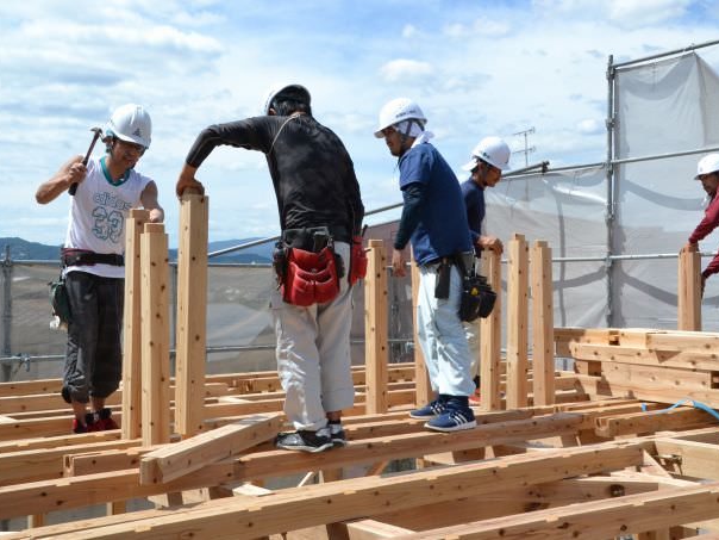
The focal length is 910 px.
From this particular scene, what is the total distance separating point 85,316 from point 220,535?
84.6 inches

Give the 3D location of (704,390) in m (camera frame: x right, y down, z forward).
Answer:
(2.23, 0.78, 5.91)

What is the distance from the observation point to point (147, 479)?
361 cm

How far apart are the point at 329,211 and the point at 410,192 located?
82 centimetres

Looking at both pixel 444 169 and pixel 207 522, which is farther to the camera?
pixel 444 169

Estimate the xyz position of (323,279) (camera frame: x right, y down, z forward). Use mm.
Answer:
(-162, 42, 4082)

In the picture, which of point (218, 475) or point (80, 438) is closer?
point (218, 475)

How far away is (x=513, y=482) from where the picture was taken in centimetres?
408

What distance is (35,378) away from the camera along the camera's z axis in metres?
10.7

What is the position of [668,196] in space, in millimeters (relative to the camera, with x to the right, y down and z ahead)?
(3614, -864, 10700)

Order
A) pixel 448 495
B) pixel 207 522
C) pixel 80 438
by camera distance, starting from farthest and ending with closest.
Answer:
pixel 80 438 > pixel 448 495 > pixel 207 522

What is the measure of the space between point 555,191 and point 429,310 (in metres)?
7.55

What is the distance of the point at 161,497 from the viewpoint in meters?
3.92

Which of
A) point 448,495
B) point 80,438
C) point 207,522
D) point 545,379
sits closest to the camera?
point 207,522

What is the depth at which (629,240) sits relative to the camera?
36.7 ft

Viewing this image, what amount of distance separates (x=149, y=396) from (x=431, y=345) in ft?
5.25

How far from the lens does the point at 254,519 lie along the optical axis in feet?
10.7

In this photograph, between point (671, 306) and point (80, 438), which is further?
point (671, 306)

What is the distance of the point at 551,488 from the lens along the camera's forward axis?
429 cm

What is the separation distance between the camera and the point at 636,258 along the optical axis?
11.0m

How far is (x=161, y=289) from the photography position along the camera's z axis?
429cm

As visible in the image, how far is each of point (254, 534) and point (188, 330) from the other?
1.24m

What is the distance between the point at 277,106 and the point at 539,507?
89.8 inches
